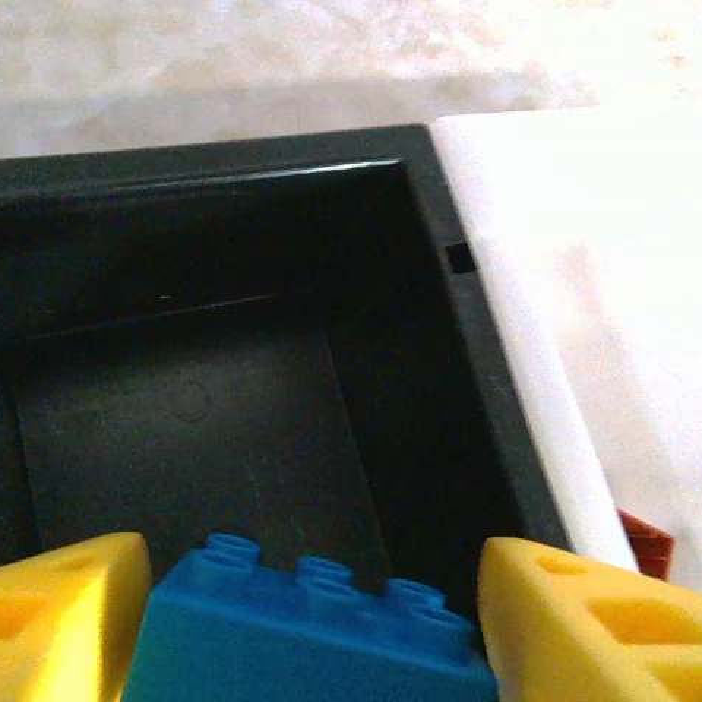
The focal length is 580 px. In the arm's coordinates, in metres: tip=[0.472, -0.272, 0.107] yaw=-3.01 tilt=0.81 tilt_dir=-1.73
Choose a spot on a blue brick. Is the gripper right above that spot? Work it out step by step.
Blue brick: at (236, 629)
Where the gripper would land: (314, 565)
Gap right in the picture ~ -0.016 m
Gap up in the picture ~ -0.007 m
Picture right, in the arm's axes = (cos(yaw), sin(yaw)) = (cos(-3.01), sin(-3.01)) = (-0.991, -0.131)
Picture up, in the arm's axes = (-sin(yaw), cos(yaw)) = (0.131, -0.991)
Move = gap right * picture right + gap up * picture up = -0.016 * (-0.991, -0.131) + (-0.007) * (0.131, -0.991) = (0.015, 0.009) m
Target = tip + move = (0.472, -0.272) + (0.015, 0.009) = (0.487, -0.263) m
Distance to move = sqrt(0.015**2 + 0.009**2) = 0.017 m
Lined up (within 0.02 m)? 0.017 < 0.02, so yes
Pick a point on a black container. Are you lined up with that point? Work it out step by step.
Black container: at (174, 344)
Where the gripper would land: (314, 565)
Gap right in the picture ~ -0.021 m
Gap up in the picture ~ 0.063 m
Picture right, in the arm's axes = (cos(yaw), sin(yaw)) = (cos(-3.01), sin(-3.01)) = (-0.991, -0.131)
Picture up, in the arm's axes = (-sin(yaw), cos(yaw)) = (0.131, -0.991)
Move = gap right * picture right + gap up * picture up = -0.021 * (-0.991, -0.131) + 0.063 * (0.131, -0.991) = (0.029, -0.060) m
Target = tip + move = (0.472, -0.272) + (0.029, -0.060) = (0.501, -0.332) m
Distance to move = sqrt(0.029**2 + (-0.060)**2) = 0.067 m
Lined up (within 0.02 m)? 0.067 >= 0.02, so no
